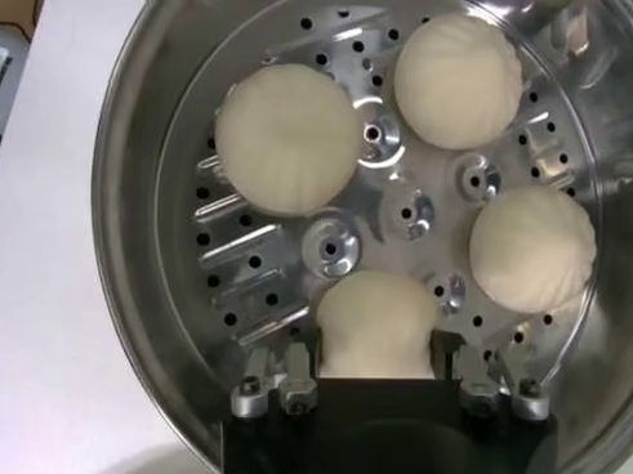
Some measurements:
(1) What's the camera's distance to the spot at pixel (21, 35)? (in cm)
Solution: The camera is 88.6cm from the spot at pixel (21, 35).
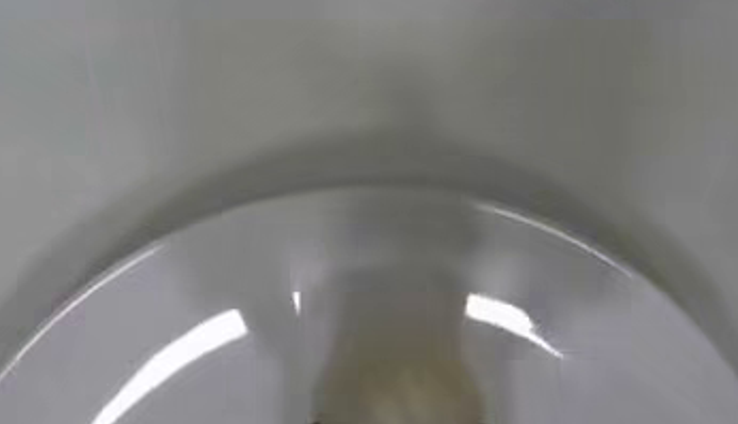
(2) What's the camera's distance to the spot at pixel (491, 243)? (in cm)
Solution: The camera is 24.3cm from the spot at pixel (491, 243).
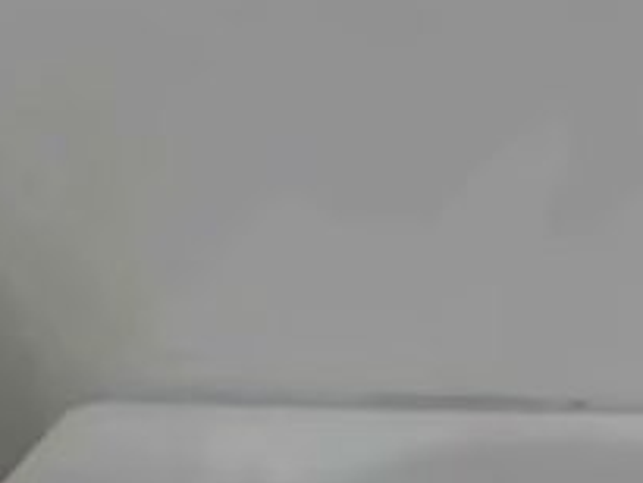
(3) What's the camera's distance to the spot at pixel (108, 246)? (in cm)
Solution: The camera is 73.8cm from the spot at pixel (108, 246).
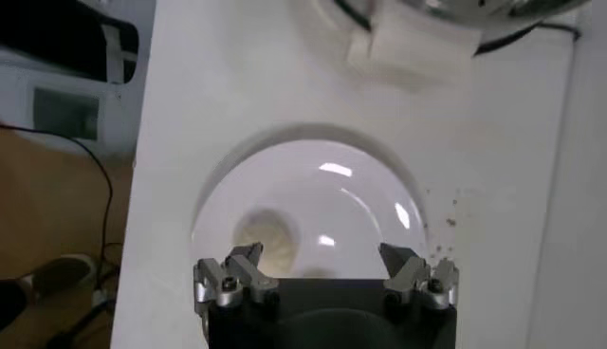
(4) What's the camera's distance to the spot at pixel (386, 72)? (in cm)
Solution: The camera is 42.4cm from the spot at pixel (386, 72).
